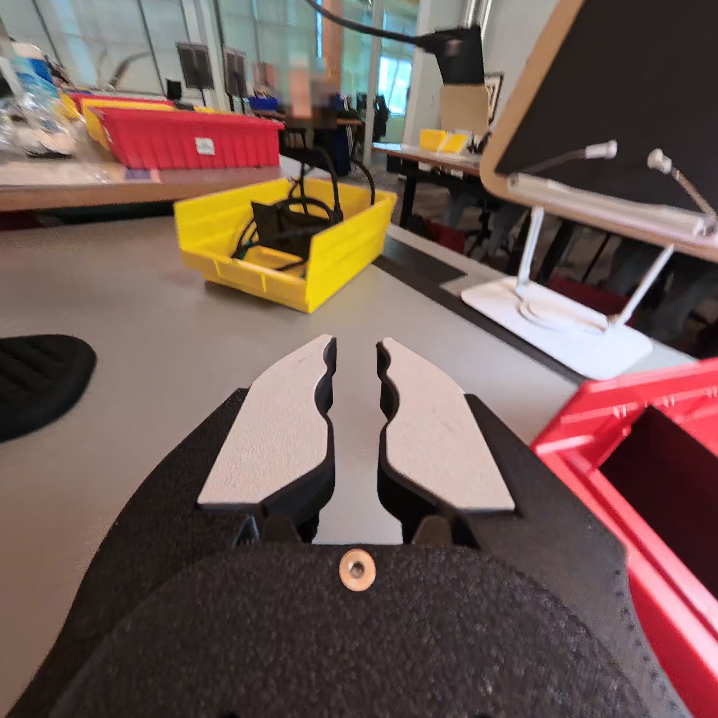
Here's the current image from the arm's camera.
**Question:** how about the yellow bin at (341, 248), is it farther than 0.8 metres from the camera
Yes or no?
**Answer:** No

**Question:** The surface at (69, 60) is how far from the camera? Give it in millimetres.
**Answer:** ~4627 millimetres

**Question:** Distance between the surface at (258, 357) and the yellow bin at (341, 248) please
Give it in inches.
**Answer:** ~7 inches

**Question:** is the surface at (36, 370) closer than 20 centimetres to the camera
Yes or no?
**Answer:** No

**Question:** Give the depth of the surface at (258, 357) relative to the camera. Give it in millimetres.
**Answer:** ~332 millimetres

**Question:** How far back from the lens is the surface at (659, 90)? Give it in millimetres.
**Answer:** ~287 millimetres

